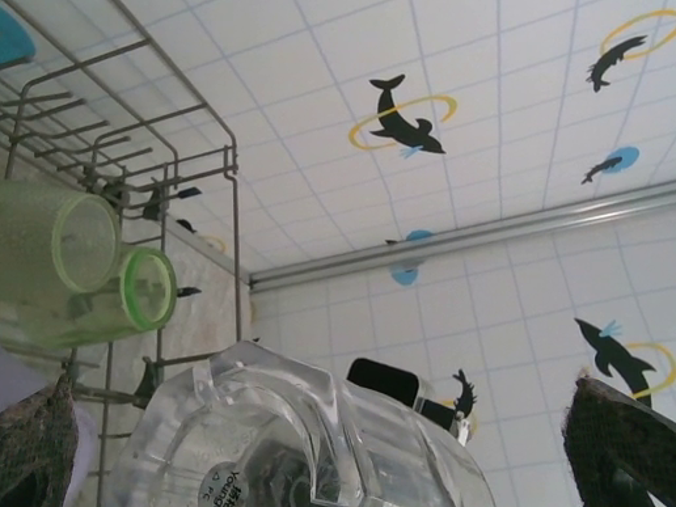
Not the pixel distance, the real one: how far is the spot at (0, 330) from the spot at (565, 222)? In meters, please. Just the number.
0.782
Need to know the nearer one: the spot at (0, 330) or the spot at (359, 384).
spot at (359, 384)
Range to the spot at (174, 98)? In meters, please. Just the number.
0.508
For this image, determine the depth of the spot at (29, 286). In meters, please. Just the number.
0.272
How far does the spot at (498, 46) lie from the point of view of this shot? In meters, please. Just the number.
0.502
